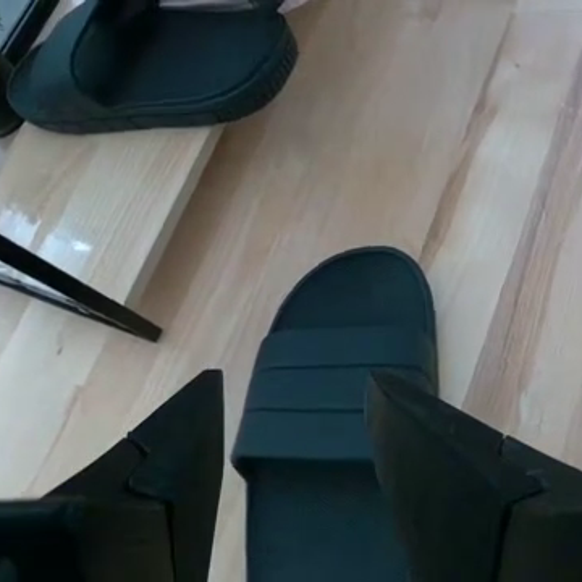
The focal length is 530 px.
Project the fingertip-to-black slide near 141,65 vector onto the approach axis: how long is it?
=> The along-axis distance from the fingertips to the black slide near 141,65 works out to 12 inches.
Looking at the image, how far left or right of the fingertips is the black slide near 141,65?
=> The lateral move that lines the hand up with the black slide near 141,65 is 3 inches to the left.
